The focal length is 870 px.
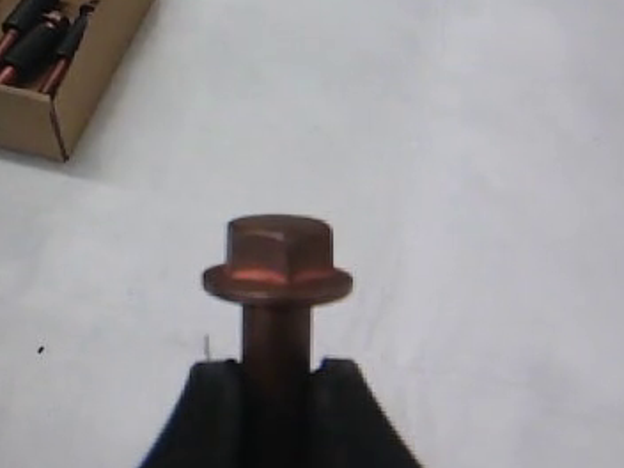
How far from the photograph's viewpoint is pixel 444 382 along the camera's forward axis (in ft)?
1.355

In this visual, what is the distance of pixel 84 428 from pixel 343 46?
0.268m

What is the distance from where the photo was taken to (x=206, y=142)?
1.561 feet

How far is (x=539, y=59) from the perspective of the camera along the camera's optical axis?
528 millimetres

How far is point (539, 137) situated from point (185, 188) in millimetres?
204

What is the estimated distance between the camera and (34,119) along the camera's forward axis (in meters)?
0.436

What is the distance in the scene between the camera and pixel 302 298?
10.2 cm

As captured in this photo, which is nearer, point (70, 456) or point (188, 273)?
point (70, 456)

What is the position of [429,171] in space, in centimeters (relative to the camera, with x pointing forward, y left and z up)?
(47.6, -6.5, 3.5)

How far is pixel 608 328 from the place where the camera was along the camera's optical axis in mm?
437

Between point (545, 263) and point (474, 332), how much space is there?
5.8 cm

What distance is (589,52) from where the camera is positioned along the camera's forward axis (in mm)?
536

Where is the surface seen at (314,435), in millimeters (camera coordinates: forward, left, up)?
(91, 0, -21)

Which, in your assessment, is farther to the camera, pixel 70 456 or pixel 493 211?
pixel 493 211

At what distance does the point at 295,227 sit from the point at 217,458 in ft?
0.095

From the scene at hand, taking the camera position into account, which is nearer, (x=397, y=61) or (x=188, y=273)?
(x=188, y=273)

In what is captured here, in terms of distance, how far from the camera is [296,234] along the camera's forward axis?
0.102 m
